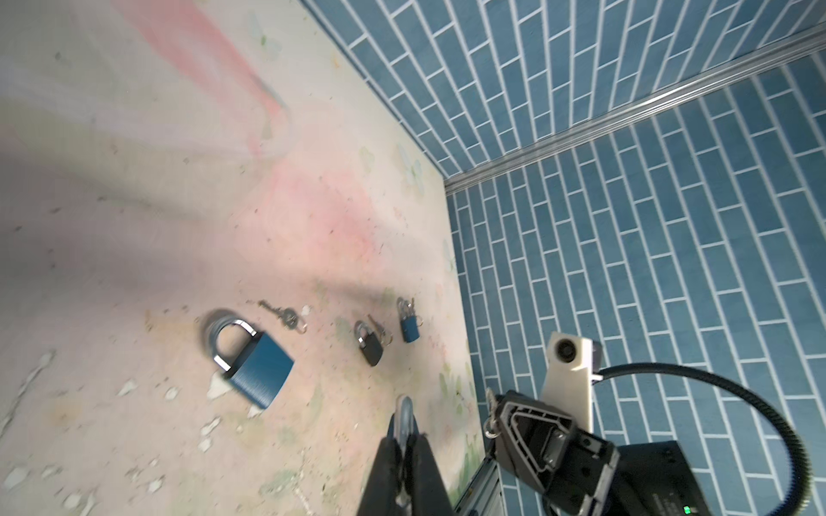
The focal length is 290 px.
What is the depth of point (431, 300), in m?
0.595
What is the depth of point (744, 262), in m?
0.570
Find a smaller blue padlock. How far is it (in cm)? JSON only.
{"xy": [408, 321], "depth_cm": 46.8}
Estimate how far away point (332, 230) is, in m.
0.361
